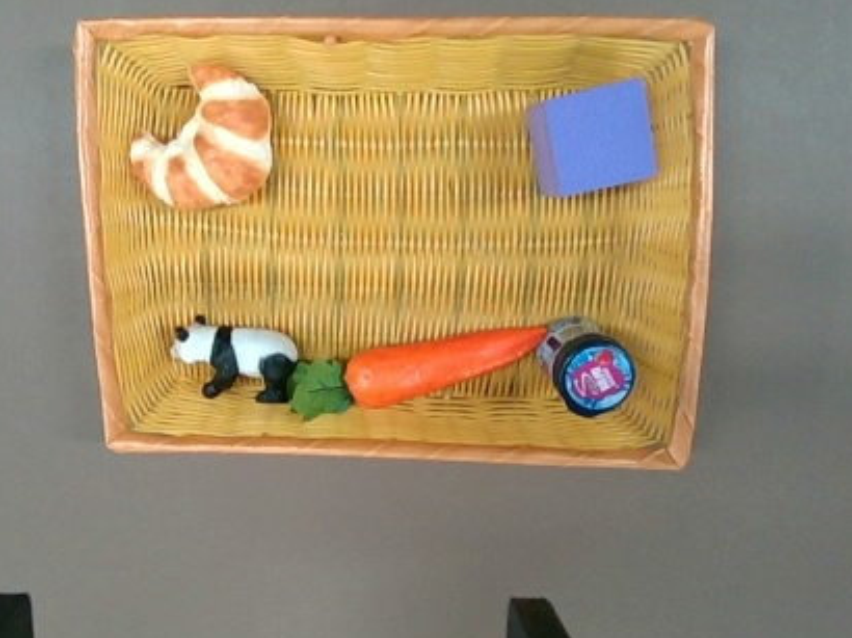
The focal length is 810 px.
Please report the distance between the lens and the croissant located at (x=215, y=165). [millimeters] 524 mm.
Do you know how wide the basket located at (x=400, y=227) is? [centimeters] 27.8 cm.
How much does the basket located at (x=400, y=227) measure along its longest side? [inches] 15.6 in.
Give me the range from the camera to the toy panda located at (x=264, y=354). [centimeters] 56.3 cm.
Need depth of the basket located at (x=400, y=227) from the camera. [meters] 0.572 m.
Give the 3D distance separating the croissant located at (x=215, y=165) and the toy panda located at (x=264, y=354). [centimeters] 13.3 cm.
